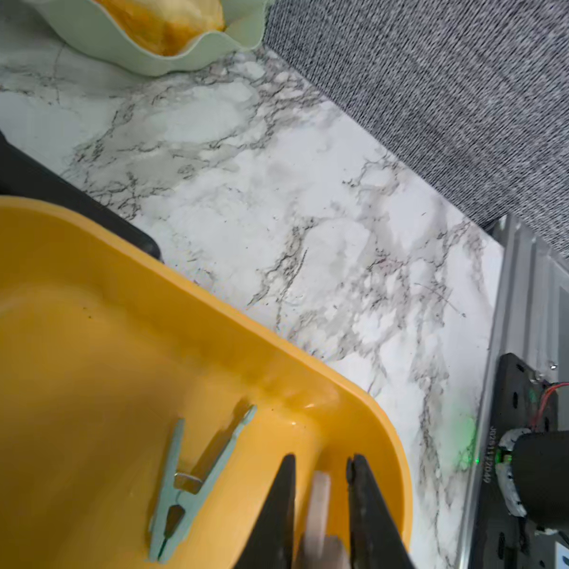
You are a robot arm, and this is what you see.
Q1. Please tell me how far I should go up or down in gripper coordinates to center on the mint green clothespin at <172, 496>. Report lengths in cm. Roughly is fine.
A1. It's 7 centimetres down in the gripper's frame.

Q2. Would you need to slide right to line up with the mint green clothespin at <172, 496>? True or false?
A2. False

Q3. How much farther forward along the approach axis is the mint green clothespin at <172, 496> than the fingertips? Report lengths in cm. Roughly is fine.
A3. Around 3 centimetres to go.

